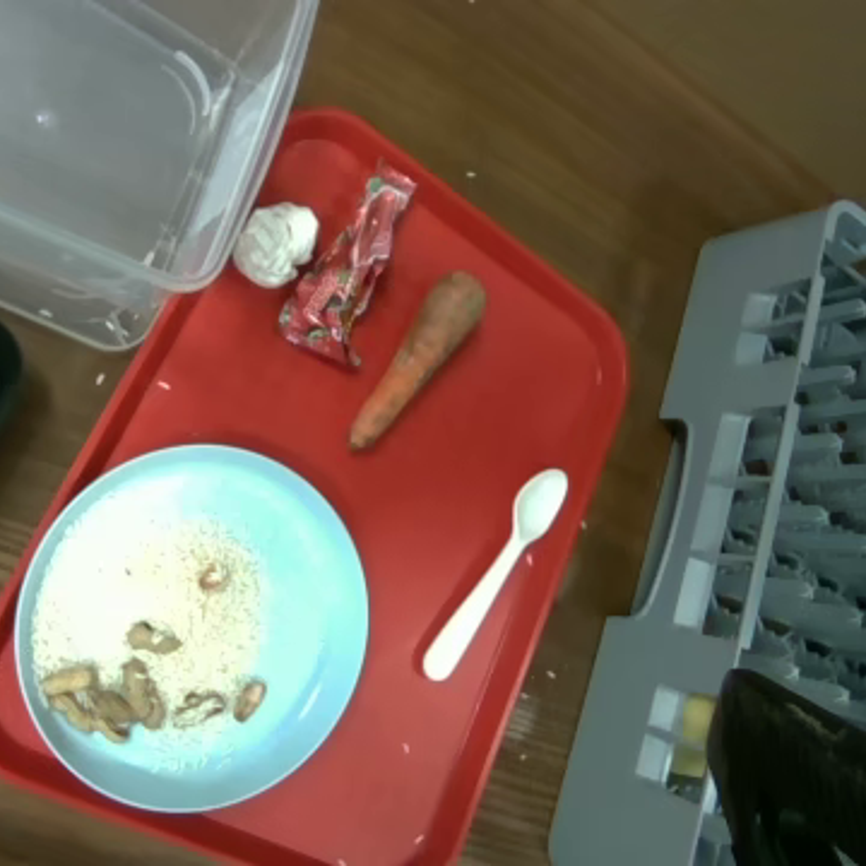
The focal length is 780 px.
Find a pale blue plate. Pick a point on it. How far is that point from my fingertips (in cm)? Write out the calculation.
Where the fingertips would meet: at (331, 711), depth ≈ 9.5 cm
Pale blue plate: at (217, 482), depth ≈ 41.8 cm
Forward = object depth - fingertip depth = 41.8 - 9.5 = 32.3 cm
Right of the fingertips ≈ -6.4 cm
Down from the fingertips ≈ -0.8 cm
Distance = sqrt(forward^2 + right^2 + down^2) = sqrt(32.3^2 + (-6.4)^2 + (-0.8)^2) = 32.9 cm
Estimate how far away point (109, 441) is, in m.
0.40
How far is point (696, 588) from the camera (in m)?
0.49
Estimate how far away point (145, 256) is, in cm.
42.4
